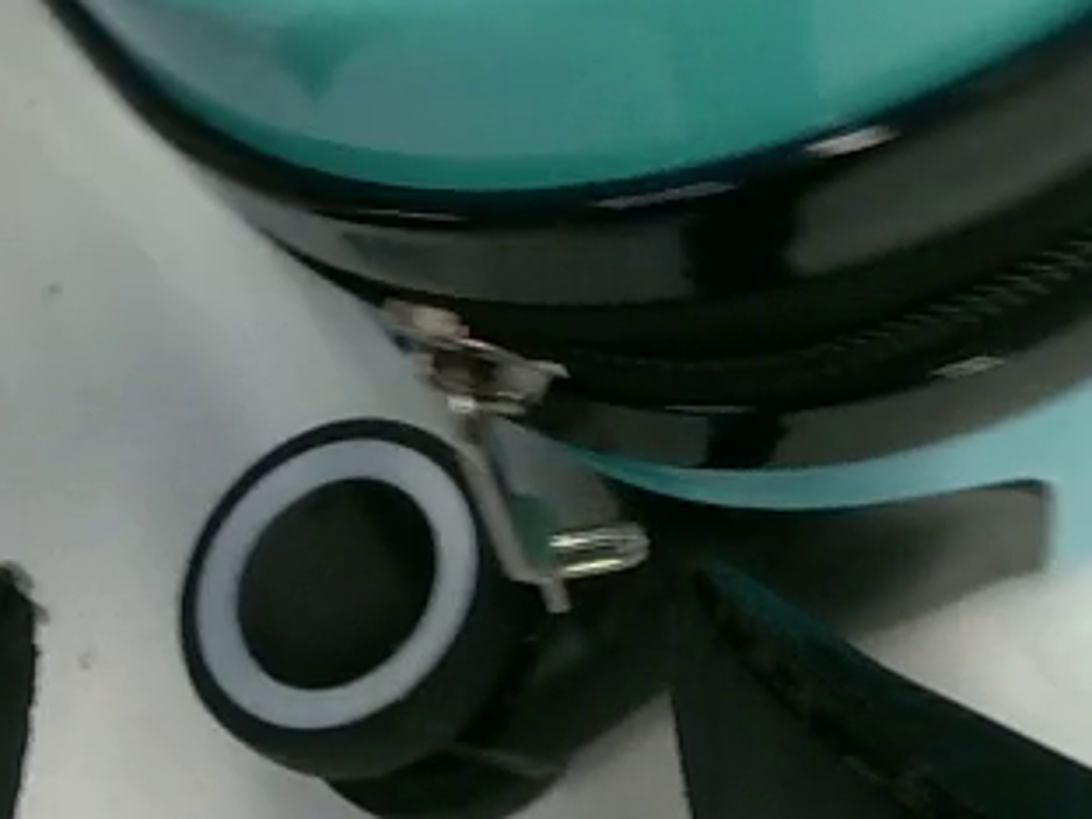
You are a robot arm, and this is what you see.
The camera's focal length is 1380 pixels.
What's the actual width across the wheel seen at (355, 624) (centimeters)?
4.7

